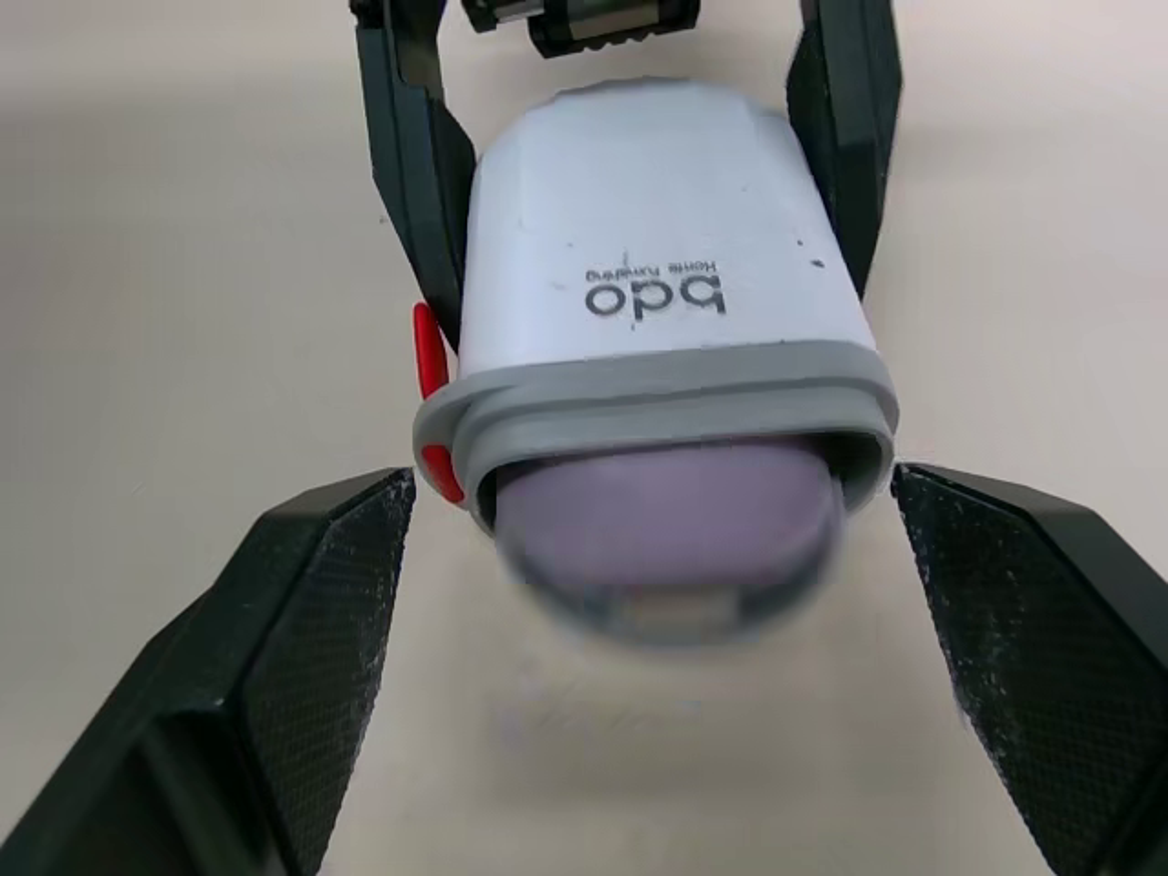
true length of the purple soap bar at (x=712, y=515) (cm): 5
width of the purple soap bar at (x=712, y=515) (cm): 2
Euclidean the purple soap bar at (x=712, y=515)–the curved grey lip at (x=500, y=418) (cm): 3
